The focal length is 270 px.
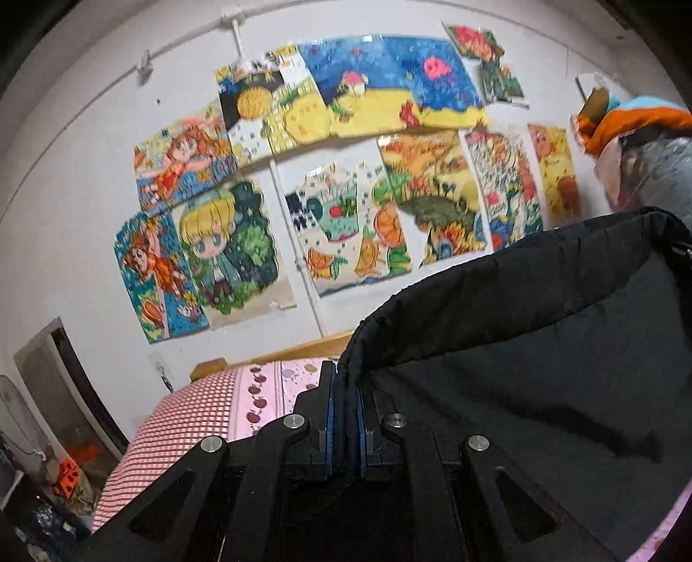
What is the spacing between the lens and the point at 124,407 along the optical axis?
736 millimetres

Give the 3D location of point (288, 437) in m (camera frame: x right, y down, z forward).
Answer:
(-0.015, 0.037, 0.065)

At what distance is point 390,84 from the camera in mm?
550

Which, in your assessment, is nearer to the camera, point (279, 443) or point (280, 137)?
point (279, 443)

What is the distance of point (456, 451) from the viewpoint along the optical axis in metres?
0.061

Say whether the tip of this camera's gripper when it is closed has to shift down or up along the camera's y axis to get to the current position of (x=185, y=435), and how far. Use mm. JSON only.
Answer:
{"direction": "down", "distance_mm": 138}

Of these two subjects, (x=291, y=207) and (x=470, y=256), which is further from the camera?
(x=470, y=256)

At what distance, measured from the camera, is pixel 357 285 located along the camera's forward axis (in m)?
0.698

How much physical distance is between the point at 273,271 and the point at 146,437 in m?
0.493

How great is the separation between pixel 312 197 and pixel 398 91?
400mm

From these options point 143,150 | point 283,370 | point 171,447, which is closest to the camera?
point 171,447

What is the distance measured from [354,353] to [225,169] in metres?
0.658

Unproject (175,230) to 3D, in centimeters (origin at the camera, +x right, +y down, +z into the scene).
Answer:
(-45.2, -19.2, 60.3)

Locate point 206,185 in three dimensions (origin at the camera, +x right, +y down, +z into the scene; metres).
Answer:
(-0.354, -0.301, 0.582)

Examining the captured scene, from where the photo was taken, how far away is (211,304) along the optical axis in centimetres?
66.6

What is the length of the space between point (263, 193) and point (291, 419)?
64.3 cm

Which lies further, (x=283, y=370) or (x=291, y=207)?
(x=291, y=207)

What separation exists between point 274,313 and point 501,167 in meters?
0.811

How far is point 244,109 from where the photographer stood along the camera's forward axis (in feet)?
1.725

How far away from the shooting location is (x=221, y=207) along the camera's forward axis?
0.605m

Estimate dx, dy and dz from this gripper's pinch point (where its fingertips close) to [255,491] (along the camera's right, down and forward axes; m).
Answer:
(-0.018, 0.006, -0.087)

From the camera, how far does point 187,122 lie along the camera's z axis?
525 mm

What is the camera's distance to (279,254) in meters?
0.655

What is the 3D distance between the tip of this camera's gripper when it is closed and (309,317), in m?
0.584

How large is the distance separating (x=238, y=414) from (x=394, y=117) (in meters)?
0.744

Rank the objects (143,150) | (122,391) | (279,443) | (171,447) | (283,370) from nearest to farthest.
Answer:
(279,443) < (171,447) < (283,370) < (143,150) < (122,391)

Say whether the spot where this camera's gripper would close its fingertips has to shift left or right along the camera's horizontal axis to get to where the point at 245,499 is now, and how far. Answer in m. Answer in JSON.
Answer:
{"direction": "left", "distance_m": 0.020}
